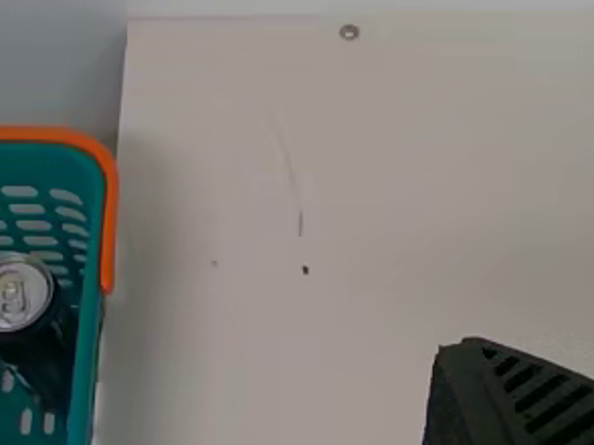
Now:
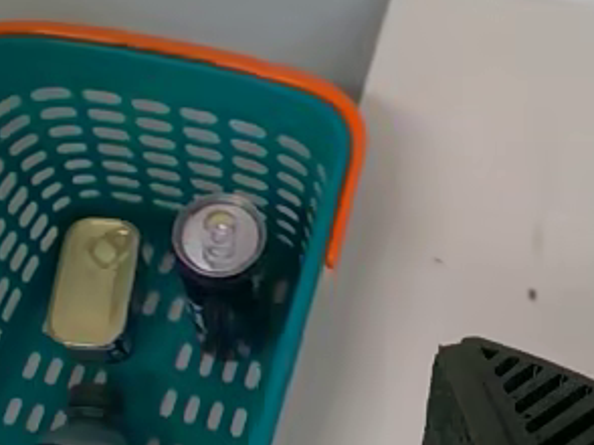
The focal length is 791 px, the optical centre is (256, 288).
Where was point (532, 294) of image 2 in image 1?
[305, 270]
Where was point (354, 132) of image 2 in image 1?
[105, 168]
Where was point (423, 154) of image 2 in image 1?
[184, 174]
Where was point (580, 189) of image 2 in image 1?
[327, 168]
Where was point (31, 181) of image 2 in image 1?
out of view
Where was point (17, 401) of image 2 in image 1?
out of view
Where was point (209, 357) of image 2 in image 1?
[49, 414]
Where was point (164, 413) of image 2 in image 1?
out of view
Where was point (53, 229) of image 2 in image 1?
out of view
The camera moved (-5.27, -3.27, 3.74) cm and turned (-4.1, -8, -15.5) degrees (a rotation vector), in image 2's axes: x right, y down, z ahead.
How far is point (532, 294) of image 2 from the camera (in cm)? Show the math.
In image 1: (305, 270)
Lens distortion: small
Corrected for the turn = (305, 270) rotated by (4.1, 8, 15.5) degrees = (427, 242)
Shift in x = 427 - 532 = -105 px
Pixels from centre = 427 - 256 = 171 px
Depth = (focal length * move right - pixels from centre * move ahead) / shift = (791 * (-5.27) - 171 * 3.74) / (-105) = (-4168.57 - 639.54) / (-105) = -4808.11 / (-105) = 45.8 cm
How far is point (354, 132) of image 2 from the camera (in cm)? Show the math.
In image 1: (105, 168)
Lens distortion: small
Corrected for the turn = (105, 168) rotated by (4.1, 8, 15.5) degrees = (260, 91)
Shift in x = 260 - 354 = -94 px
Pixels from centre = 260 - 256 = 4 px
Depth = (focal length * move right - pixels from centre * move ahead) / shift = (791 * (-5.27) - 4 * 3.74) / (-94) = (-4168.57 - 14.96) / (-94) = -4183.53 / (-94) = 44.5 cm
